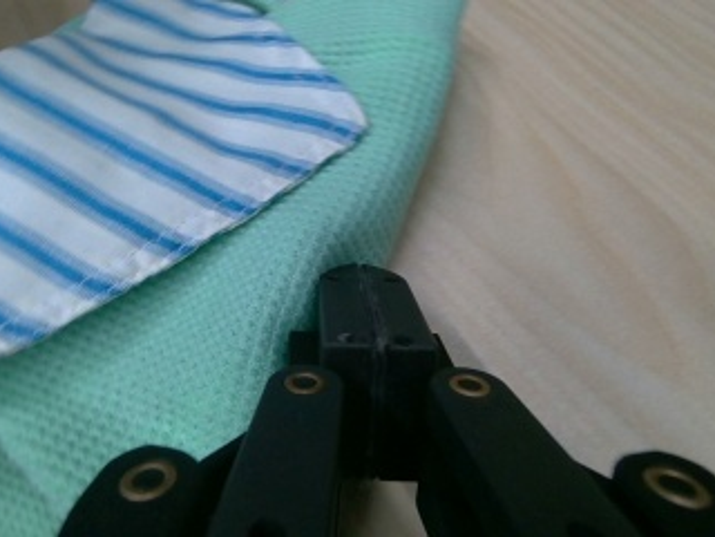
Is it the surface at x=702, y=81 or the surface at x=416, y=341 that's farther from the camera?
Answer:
surface at x=702, y=81
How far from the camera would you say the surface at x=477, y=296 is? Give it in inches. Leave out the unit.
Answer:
4.7
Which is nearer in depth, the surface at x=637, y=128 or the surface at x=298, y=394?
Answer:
surface at x=298, y=394
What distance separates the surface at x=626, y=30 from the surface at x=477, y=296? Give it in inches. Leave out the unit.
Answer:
3.9
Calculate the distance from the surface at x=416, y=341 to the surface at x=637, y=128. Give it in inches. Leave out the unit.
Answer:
4.1
